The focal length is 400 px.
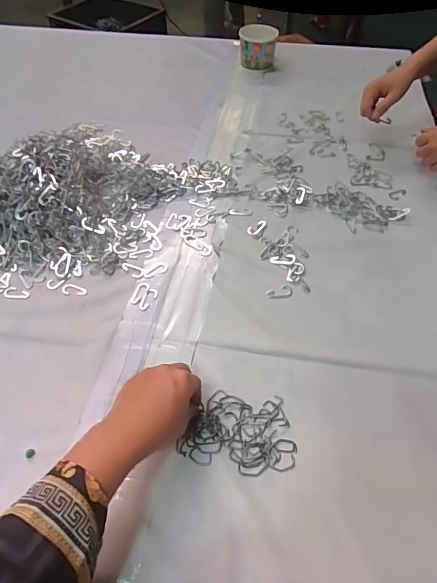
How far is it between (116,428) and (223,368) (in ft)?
0.59

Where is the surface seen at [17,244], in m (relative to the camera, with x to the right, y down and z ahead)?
(-0.308, -0.072, 0.609)

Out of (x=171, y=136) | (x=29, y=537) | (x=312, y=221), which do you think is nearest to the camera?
(x=29, y=537)

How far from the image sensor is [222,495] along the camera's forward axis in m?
0.40

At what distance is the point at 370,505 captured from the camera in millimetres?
406

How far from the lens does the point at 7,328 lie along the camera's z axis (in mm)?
544

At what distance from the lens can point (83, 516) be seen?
291mm

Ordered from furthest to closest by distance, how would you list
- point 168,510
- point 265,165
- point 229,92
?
1. point 229,92
2. point 265,165
3. point 168,510

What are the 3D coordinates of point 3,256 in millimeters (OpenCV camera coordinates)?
(-329, -54, 607)

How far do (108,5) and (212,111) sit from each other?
978 millimetres

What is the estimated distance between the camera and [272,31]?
3.183 feet

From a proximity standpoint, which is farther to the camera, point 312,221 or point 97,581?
point 312,221

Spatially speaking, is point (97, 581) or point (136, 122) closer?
point (97, 581)

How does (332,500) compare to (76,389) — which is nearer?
(332,500)

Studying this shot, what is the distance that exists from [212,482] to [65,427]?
178mm

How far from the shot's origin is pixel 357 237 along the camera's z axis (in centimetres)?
63.4

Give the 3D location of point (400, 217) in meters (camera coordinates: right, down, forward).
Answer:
(0.299, -0.122, 0.653)

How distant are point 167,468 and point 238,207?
43.1 centimetres

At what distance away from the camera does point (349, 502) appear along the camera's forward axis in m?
0.41

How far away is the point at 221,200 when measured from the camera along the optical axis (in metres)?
0.69

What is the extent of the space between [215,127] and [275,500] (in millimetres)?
721

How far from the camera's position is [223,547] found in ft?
1.23

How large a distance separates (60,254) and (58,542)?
0.42m
